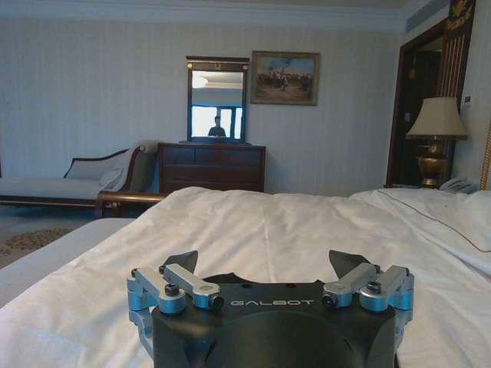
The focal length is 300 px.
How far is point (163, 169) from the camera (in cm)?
328.1
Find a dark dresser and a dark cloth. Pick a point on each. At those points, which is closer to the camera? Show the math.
Dark dresser: pixel (222, 166), depth ≈ 327.1 cm
Dark cloth: pixel (217, 130), depth ≈ 366.8 cm
Comparison: 327.1 < 366.8
Closer to the camera: dark dresser
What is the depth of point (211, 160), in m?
3.26
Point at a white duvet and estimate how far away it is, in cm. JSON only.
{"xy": [69, 321], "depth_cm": 46.6}
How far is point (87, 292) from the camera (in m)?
0.55
